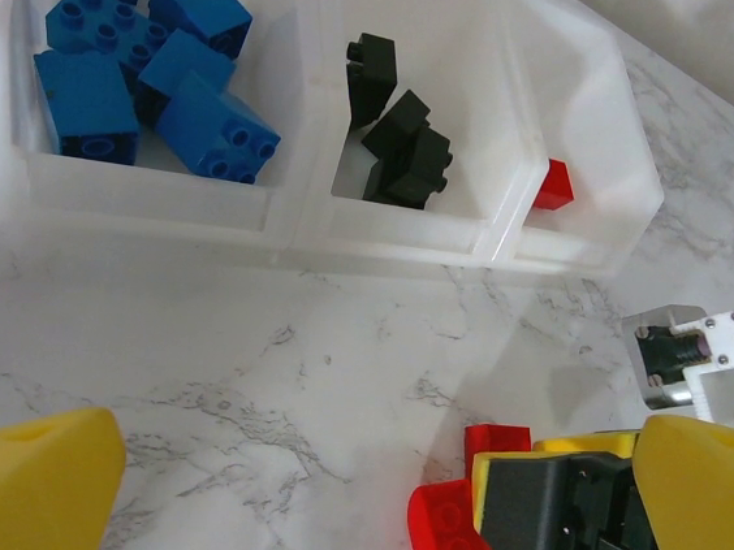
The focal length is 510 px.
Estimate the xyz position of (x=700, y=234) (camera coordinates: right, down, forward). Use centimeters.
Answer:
(33.4, -4.0, 50.1)

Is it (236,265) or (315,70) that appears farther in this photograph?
(236,265)

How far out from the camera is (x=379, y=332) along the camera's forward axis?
0.285 m

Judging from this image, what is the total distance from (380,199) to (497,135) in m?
0.076

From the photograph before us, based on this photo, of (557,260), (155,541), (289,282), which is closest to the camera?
(155,541)

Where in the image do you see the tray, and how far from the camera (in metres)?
(154,202), 0.208 metres

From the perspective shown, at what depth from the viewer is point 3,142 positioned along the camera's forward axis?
0.178 m

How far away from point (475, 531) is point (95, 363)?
0.193 meters

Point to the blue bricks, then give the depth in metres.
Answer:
(154,74), 0.231 metres

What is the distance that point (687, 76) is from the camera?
614mm

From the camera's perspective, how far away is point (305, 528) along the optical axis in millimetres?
231

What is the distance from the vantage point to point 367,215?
0.820 ft

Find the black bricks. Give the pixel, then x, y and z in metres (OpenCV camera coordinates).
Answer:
(401,133), at (0.020, -0.082, 0.295)

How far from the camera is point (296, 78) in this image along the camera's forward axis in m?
0.222

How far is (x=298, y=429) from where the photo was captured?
0.245m

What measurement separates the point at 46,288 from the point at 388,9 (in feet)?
0.802

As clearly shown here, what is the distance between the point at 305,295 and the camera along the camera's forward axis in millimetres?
271

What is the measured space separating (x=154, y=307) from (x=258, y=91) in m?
0.124

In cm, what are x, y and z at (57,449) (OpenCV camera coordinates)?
(-4.7, 2.7, 7.8)

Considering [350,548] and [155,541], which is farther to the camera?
[350,548]
